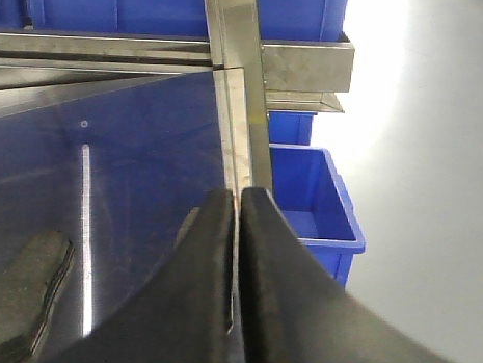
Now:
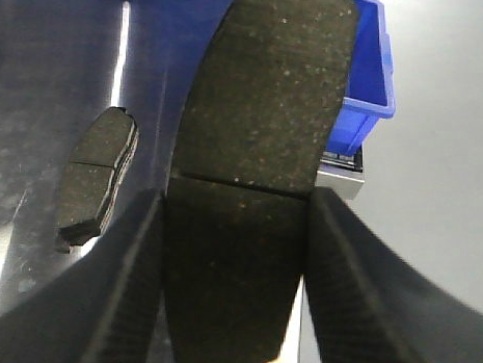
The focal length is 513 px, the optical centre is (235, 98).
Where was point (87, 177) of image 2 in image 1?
[16, 296]
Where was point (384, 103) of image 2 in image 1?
[353, 238]
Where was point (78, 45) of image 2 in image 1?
[12, 189]
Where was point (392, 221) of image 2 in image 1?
out of view
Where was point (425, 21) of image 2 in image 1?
[379, 169]
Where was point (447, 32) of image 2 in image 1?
[402, 176]
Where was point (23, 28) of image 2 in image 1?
out of view
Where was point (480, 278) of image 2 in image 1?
out of view
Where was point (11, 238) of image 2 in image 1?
out of view
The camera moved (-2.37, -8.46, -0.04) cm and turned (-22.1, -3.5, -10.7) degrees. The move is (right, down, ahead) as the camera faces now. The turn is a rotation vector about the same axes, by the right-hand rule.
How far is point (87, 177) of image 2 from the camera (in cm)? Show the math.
In image 1: (16, 296)
Lens distortion: small
Corrected for the turn = (16, 296) rotated by (22.1, 3.5, 10.7) degrees = (50, 51)
Disparity in y = 51 − 177 = -126 px
Pixels from centre = 51 − 98 = -47 px
Depth = (focal length × move down − pixels from centre × move ahead) / disparity = (513 × (-8.46) − (-47) × (-0.04)) / (-126) = (-4339.98 − 1.88) / (-126) = -4341.86 / (-126) = 34.5 cm
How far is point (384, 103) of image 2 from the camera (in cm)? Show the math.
In image 1: (353, 238)
Lens distortion: small
Corrected for the turn = (353, 238) rotated by (22.1, 3.5, 10.7) degrees = (372, 60)
Disparity in y = 60 − 103 = -43 px
Pixels from centre = 60 − 98 = -38 px
Depth = (focal length × move down − pixels from centre × move ahead) / disparity = (513 × (-8.46) − (-38) × (-0.04)) / (-43) = (-4339.98 − 1.52) / (-43) = -4341.5 / (-43) = 101.0 cm
